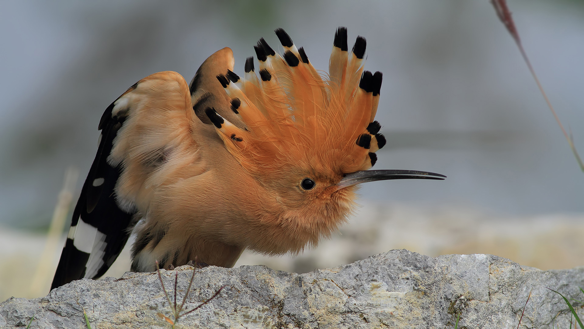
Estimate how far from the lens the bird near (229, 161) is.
about 37.0 centimetres

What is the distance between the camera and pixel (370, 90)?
about 36.3 centimetres

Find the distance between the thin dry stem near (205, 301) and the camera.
about 32.7 centimetres

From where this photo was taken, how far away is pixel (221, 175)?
about 36.7 centimetres

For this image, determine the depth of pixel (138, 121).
about 38.3 centimetres

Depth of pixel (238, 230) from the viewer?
about 36.5 centimetres

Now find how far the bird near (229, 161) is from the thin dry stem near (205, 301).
about 7.7 centimetres

